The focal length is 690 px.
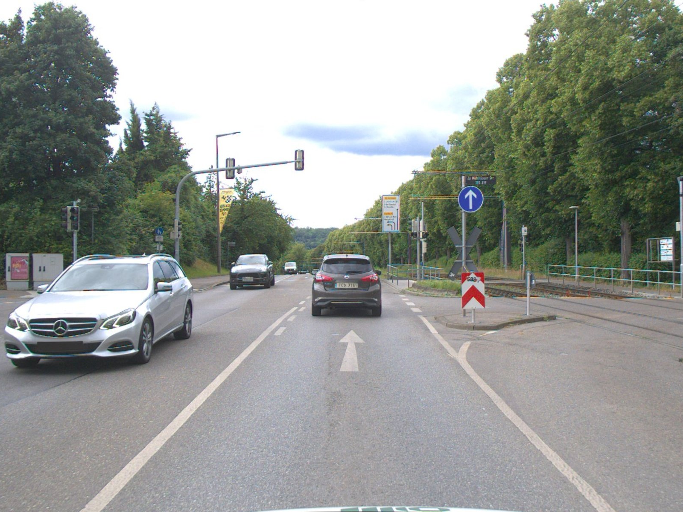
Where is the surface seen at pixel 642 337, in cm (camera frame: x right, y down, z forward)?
(589, 152, 1335)

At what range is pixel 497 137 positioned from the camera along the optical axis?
52112mm

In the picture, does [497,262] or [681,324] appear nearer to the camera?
[681,324]

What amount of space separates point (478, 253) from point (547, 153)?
26.0 m

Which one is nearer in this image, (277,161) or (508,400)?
(508,400)

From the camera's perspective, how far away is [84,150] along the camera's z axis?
29790 millimetres

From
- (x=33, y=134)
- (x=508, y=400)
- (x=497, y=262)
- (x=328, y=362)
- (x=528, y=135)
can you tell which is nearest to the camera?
(x=508, y=400)

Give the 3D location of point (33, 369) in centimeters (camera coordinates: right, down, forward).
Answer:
(-424, 149, 963)

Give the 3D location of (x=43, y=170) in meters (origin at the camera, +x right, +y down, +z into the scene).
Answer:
(-12.46, -3.39, 29.11)

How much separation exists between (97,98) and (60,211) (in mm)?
5159

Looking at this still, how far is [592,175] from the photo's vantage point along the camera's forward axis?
34.7 metres

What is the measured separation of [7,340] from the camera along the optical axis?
12849 millimetres

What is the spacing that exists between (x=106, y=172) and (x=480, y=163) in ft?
111

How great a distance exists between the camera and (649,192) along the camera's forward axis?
31.0 metres

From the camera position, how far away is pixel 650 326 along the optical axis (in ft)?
50.7

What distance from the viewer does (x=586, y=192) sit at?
40.6 metres

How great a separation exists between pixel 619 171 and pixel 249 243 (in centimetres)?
4844

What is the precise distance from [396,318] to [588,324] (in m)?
4.50

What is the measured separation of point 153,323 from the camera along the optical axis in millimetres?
10211

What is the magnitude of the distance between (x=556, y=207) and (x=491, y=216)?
55.5 feet

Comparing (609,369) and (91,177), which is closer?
(609,369)

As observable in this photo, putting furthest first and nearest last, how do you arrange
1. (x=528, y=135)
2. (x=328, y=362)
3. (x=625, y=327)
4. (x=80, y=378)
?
(x=528, y=135) → (x=625, y=327) → (x=328, y=362) → (x=80, y=378)

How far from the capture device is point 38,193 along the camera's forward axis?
1172 inches
